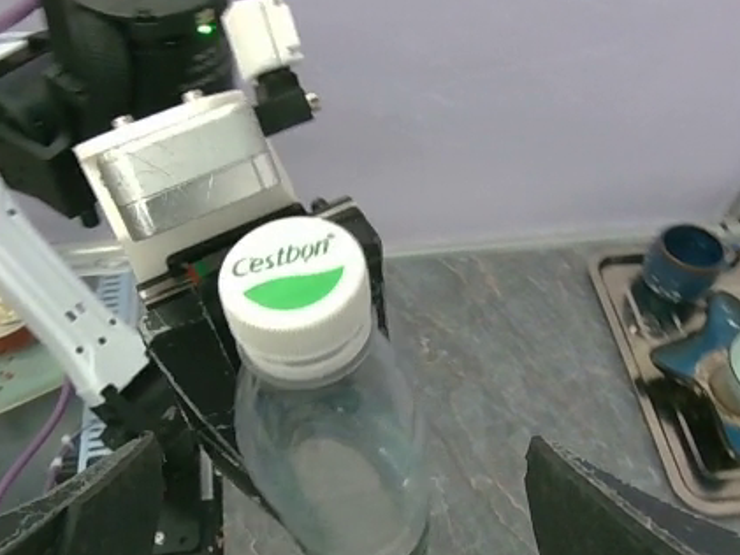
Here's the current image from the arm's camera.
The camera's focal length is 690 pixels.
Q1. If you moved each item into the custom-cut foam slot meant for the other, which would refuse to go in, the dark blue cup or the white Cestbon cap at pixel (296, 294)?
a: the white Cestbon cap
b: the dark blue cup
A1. b: the dark blue cup

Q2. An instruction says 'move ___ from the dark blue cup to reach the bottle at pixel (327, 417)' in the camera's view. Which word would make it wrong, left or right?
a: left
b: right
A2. b: right

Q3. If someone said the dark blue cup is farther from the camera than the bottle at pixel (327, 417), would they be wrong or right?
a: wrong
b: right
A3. b: right

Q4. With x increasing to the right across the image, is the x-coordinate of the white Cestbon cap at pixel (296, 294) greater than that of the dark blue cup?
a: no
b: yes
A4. a: no

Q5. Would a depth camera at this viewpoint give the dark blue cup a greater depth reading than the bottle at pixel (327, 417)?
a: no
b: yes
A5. b: yes

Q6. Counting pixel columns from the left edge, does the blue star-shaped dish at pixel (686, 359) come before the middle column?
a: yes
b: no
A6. b: no

